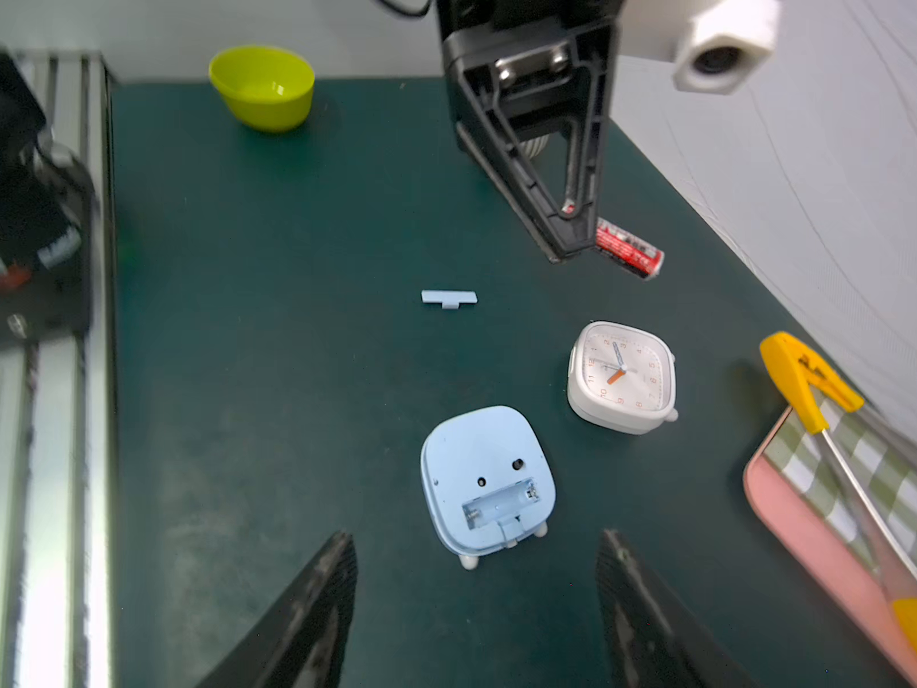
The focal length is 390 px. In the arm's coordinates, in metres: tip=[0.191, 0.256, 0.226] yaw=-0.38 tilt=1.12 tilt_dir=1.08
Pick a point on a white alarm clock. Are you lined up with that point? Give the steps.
White alarm clock: at (623, 362)
Going straight down, the gripper lands at: (394, 613)
Offset right in the image ≈ 0.196 m
Offset up in the image ≈ 0.192 m
Image right, in the arm's axes = (cos(yaw), sin(yaw)) = (cos(-0.38), sin(-0.38)) = (0.929, -0.371)
Image up, in the arm's axes = (-sin(yaw), cos(yaw)) = (0.371, 0.929)
Move = offset right · image right + offset up · image up = 0.196 · (0.929, -0.371) + 0.192 · (0.371, 0.929) = (0.253, 0.106) m
Target = tip + move = (0.191, 0.256) + (0.253, 0.106) = (0.444, 0.362) m
Length of the move = √(0.253² + 0.106²) = 0.274 m
Lined up (within 0.02 m)? 0.274 ≥ 0.02, so no
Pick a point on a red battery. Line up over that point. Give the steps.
Red battery: at (635, 254)
Going straight down, the gripper lands at: (394, 613)
Offset right in the image ≈ 0.079 m
Offset up in the image ≈ 0.122 m
Image right, in the arm's axes = (cos(yaw), sin(yaw)) = (cos(-0.38), sin(-0.38)) = (0.929, -0.371)
Image up, in the arm's axes = (-sin(yaw), cos(yaw)) = (0.371, 0.929)
Move = offset right · image right + offset up · image up = 0.079 · (0.929, -0.371) + 0.122 · (0.371, 0.929) = (0.119, 0.084) m
Target = tip + move = (0.191, 0.256) + (0.119, 0.084) = (0.310, 0.340) m
Length of the move = √(0.119² + 0.084²) = 0.146 m
Lined up to begin with (within 0.02 m)? 0.146 ≥ 0.02, so no
